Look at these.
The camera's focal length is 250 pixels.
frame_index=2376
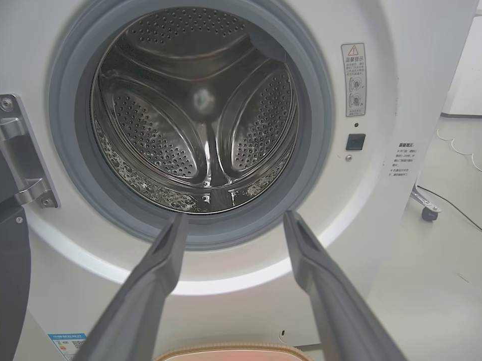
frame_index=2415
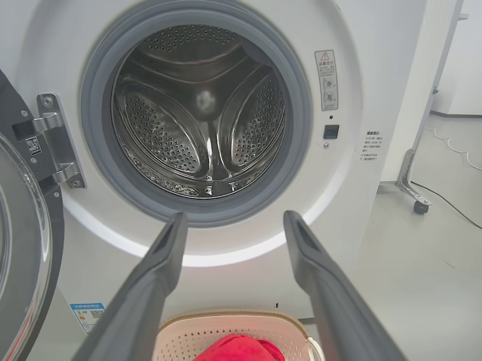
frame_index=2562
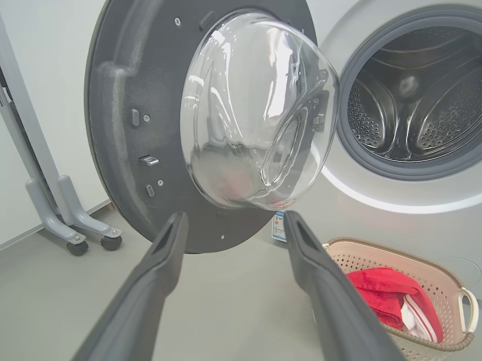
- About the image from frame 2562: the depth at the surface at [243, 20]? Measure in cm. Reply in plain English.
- The surface at [243, 20] appears at a camera distance of 27.2 cm.
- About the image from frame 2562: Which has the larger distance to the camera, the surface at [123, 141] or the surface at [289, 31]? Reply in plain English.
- Between the surface at [123, 141] and the surface at [289, 31], the object deeper in the scene is the surface at [289, 31].
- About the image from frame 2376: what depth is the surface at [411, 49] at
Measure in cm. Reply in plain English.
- Judging by eye, the surface at [411, 49] is 24.5 cm from the camera.
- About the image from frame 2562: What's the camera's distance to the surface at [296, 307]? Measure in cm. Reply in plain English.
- The scene depth at the surface at [296, 307] is 58.9 cm.
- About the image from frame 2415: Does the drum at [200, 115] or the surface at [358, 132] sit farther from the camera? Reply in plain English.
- Checking the drum at [200, 115] against the surface at [358, 132], the farther from the camera turns out to be the drum at [200, 115].
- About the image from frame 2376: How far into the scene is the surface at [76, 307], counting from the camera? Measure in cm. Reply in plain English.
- The surface at [76, 307] is at a depth of 34.8 cm.
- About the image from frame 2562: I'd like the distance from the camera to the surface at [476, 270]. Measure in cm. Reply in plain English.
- Relative to the camera, the surface at [476, 270] sits at a depth of 53.8 cm.
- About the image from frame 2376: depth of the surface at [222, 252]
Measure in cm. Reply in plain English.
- In camera coordinates, the surface at [222, 252] has a depth of 36.4 cm.
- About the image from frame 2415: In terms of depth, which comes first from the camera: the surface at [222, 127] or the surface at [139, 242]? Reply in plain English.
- Depth-wise, of the surface at [222, 127] and the surface at [139, 242], the nearer is the surface at [139, 242].
